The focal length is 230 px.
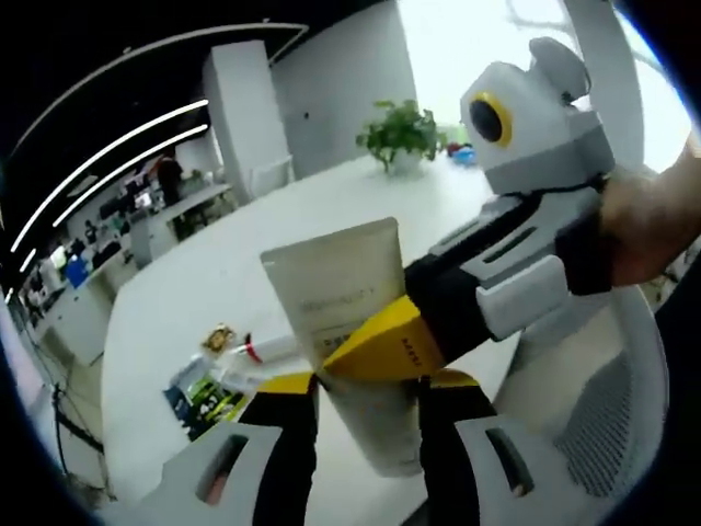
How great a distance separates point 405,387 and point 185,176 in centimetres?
434.4

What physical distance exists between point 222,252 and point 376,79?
258.2cm

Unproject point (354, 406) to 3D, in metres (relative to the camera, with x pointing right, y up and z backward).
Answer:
(-0.001, -0.069, -0.097)

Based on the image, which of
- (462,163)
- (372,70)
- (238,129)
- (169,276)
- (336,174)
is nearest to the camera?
(169,276)

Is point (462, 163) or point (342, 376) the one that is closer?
point (342, 376)

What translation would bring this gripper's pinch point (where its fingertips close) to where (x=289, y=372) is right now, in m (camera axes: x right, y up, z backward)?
(-0.088, -0.099, -0.158)

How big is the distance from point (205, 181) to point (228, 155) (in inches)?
45.23

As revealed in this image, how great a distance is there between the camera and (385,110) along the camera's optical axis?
225.6cm

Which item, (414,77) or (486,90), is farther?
(414,77)

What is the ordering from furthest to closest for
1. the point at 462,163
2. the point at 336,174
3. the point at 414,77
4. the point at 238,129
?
the point at 238,129 > the point at 414,77 > the point at 336,174 > the point at 462,163

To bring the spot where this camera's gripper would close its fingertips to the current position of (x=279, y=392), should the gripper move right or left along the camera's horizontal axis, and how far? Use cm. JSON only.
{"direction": "left", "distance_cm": 2.8}

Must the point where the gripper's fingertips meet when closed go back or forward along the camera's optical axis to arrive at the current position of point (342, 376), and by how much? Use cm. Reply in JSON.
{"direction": "back", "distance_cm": 3.8}

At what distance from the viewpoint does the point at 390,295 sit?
0.088 meters

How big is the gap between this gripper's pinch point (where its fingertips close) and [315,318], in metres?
0.050

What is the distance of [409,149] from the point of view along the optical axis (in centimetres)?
83.5

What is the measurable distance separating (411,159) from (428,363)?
3.239ft

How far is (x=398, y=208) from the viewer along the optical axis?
65.6 cm

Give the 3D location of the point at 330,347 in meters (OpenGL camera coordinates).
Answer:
(-0.010, -0.035, -0.089)

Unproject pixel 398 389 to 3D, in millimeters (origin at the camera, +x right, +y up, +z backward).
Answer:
(19, -59, -96)

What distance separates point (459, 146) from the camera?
1110 mm

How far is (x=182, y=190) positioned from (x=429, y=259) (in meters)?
4.075

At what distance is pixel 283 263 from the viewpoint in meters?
0.082

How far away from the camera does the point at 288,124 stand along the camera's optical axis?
126.85 inches

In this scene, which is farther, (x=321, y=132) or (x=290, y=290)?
(x=321, y=132)

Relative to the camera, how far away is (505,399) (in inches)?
7.64

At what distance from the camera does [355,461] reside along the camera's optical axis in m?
0.173

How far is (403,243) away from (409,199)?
0.268 metres
